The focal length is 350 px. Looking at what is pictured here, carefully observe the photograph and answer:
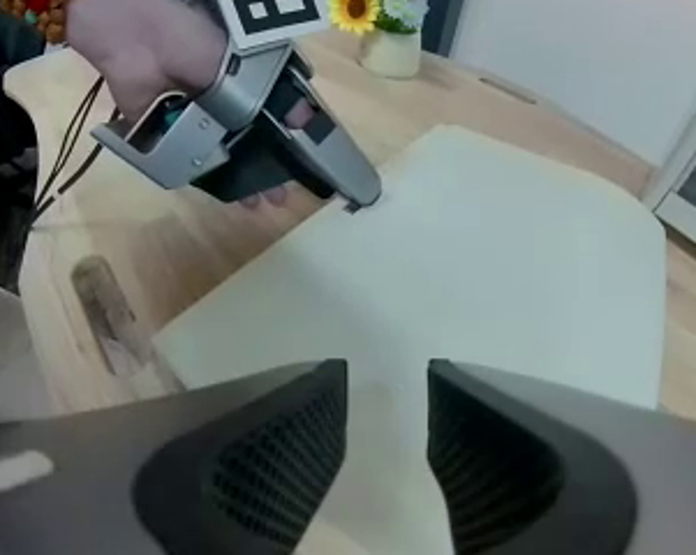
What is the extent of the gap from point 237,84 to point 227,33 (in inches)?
1.18

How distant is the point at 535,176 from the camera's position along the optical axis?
0.906 feet

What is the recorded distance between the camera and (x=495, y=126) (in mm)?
451

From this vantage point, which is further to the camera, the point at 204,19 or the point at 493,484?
the point at 204,19

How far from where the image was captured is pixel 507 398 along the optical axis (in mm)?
85

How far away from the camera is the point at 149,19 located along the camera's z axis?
0.14 m

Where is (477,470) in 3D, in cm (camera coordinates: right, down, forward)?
(3.3, 5.4, 8.9)

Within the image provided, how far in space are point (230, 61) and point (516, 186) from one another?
24.2 cm

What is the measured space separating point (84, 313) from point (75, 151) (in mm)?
231

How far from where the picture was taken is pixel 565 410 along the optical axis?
0.246ft

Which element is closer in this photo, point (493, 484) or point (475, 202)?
point (493, 484)

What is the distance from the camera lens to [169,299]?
0.26 m

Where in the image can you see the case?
[502, 248]

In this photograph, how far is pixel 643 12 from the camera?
477mm

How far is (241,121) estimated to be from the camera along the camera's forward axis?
0.578 feet

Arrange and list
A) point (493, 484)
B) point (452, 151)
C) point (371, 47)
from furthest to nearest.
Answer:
point (371, 47), point (452, 151), point (493, 484)

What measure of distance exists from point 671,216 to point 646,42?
0.61 meters

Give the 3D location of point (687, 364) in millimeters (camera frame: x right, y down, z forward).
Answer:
(295, 97, 235)
